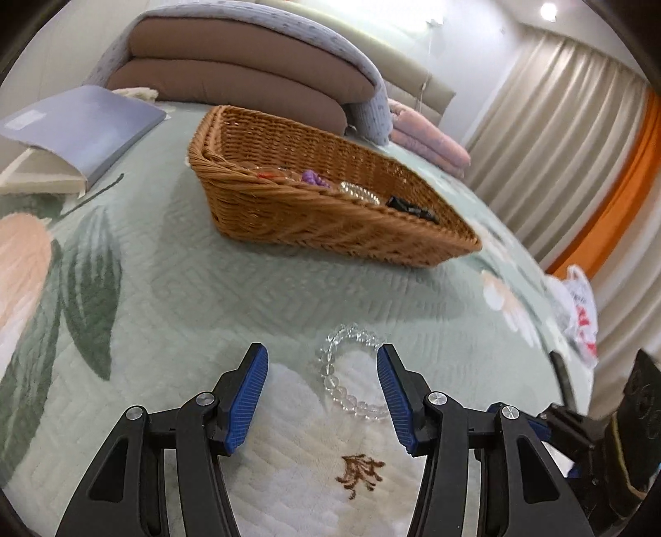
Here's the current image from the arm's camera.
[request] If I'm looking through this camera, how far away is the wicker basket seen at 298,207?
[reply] Approx. 13.9cm.
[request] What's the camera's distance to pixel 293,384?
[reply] Approx. 12.6cm.
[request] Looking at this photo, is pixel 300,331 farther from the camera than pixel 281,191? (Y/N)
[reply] Y.
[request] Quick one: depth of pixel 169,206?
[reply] Approx. 17.1cm.
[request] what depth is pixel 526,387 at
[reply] Approx. 21.4cm.
